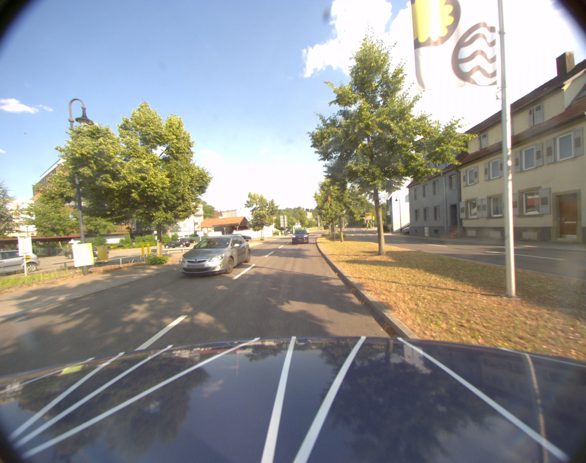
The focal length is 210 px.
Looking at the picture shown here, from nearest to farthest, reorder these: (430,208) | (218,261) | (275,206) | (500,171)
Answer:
(218,261), (500,171), (430,208), (275,206)

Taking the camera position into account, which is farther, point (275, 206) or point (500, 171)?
point (275, 206)

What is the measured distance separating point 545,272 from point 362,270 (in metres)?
5.48

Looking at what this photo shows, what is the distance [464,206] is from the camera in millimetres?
19721

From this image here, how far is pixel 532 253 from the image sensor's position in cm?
1036

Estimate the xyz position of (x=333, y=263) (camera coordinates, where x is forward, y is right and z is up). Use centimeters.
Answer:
(927, 179, -135)

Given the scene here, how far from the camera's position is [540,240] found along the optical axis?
13353 mm

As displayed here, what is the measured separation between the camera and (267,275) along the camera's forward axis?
7718mm

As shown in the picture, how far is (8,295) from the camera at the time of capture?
20.1 feet

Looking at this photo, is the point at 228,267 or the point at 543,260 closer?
the point at 228,267

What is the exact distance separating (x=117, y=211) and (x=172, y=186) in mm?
2558

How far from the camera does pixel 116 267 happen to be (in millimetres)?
11857

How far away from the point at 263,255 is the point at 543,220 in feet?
60.2

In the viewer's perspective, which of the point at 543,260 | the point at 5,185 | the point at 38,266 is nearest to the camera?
the point at 543,260

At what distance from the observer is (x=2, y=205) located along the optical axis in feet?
109

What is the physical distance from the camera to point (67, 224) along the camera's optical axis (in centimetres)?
3492

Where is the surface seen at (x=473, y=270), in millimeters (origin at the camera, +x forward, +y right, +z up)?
(6443, 5602, -1136)

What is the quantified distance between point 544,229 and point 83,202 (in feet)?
84.9

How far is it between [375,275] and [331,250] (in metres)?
7.90

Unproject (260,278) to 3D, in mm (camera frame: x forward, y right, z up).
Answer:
(7444, -1224, -1603)

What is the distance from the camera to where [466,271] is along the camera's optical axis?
6.41m

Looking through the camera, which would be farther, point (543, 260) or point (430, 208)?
point (430, 208)

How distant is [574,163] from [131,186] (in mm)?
22324
